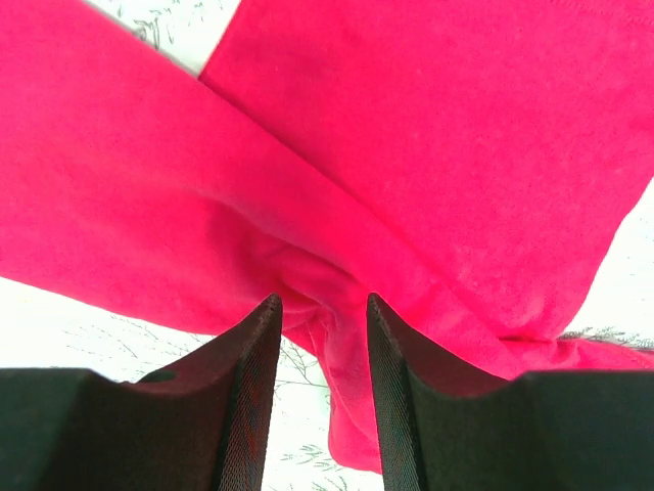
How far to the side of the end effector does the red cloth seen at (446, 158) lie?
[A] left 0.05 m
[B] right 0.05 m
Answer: B
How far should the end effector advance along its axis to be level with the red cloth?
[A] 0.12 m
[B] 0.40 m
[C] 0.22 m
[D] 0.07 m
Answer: D
